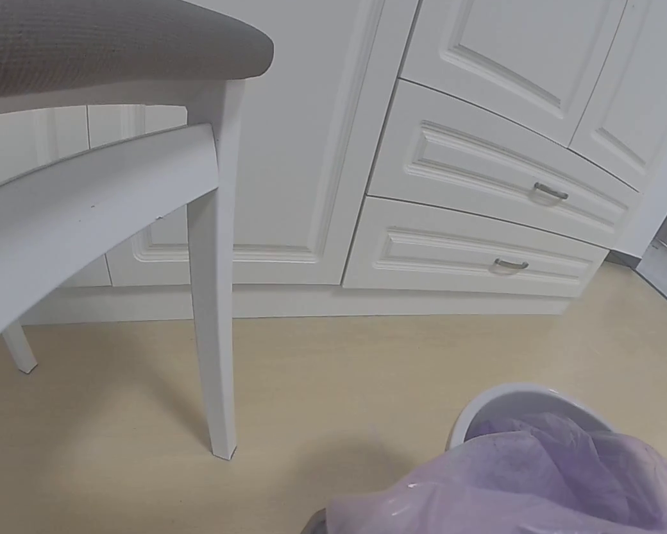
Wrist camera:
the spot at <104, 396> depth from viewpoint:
16in
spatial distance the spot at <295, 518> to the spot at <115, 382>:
13in
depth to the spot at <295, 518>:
13in
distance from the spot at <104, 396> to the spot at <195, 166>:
17in
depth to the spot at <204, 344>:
11in
